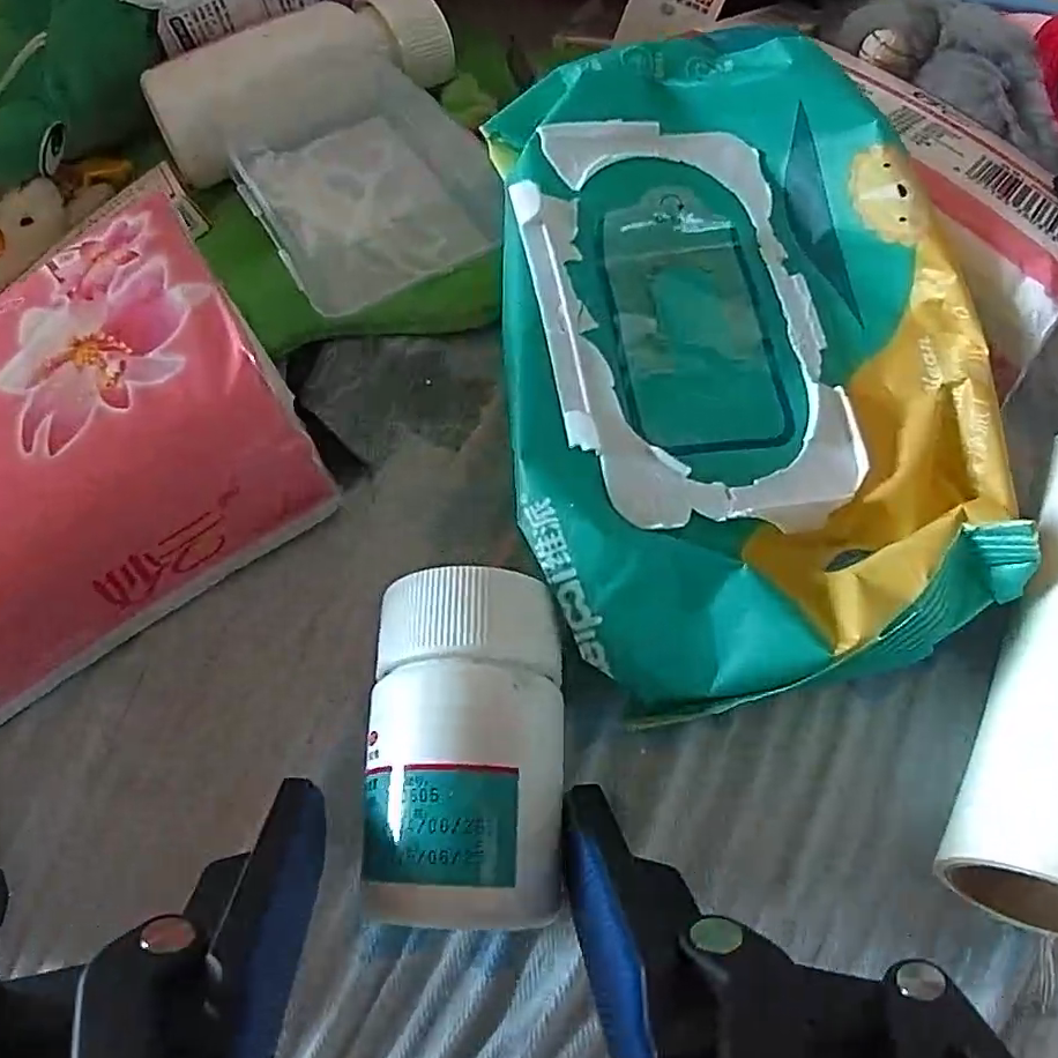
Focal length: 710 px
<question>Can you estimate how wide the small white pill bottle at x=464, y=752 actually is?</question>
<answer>~1.3 inches</answer>
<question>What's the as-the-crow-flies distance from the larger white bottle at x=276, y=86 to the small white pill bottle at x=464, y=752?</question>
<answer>~8.2 inches</answer>
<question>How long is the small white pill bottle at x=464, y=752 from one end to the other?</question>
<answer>~2.3 inches</answer>
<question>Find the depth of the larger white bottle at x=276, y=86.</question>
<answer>~6.8 inches</answer>
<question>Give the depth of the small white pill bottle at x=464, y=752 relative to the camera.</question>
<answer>~4.2 inches</answer>
